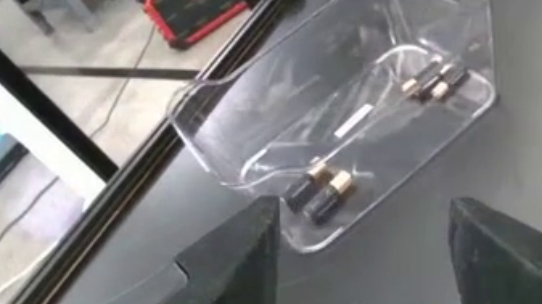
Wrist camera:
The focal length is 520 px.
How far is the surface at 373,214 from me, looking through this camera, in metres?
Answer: 0.402 m
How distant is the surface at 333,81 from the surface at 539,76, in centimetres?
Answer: 19.3 cm
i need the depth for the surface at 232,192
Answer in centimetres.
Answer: 49.9 cm
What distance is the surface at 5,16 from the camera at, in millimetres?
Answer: 3853 mm
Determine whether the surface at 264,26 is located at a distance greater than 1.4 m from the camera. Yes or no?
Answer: No
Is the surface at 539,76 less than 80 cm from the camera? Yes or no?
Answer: Yes
